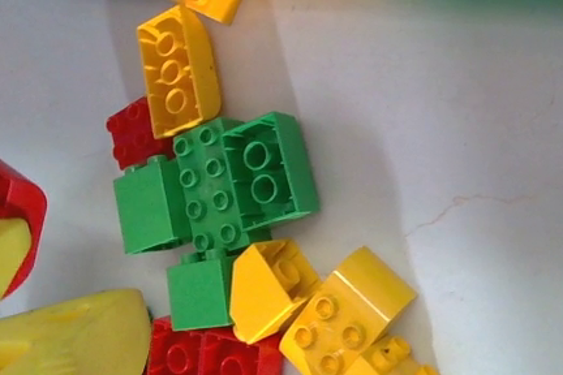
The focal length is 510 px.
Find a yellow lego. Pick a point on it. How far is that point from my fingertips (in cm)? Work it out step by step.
Where the fingertips would meet: pixel (367, 315), depth ~ 9.4 cm
Yellow lego: pixel (355, 305), depth ~ 21.0 cm
Forward = object depth - fingertip depth = 21.0 - 9.4 = 11.6 cm
Right of the fingertips ~ -0.3 cm
Down from the fingertips ~ 3.7 cm
Distance = sqrt(forward**2 + right**2 + down**2) = sqrt(11.6**2 + (-0.3)**2 + 3.7**2) = 12.2 cm
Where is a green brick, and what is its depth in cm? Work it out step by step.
Position in the image: (149, 192)
Opposite edges: (143, 166), (159, 249)
Size in pixels = sqrt((159 - 143)**2 + (249 - 166)**2) = 85 px
Physical size ~ 4.1 cm
Distance from the camera = focal length * physical size / size in pixels = 510 * 4.1 / 85 = 24.6 cm
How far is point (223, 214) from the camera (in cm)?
24.1
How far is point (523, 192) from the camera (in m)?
0.206
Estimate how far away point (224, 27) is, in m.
0.277
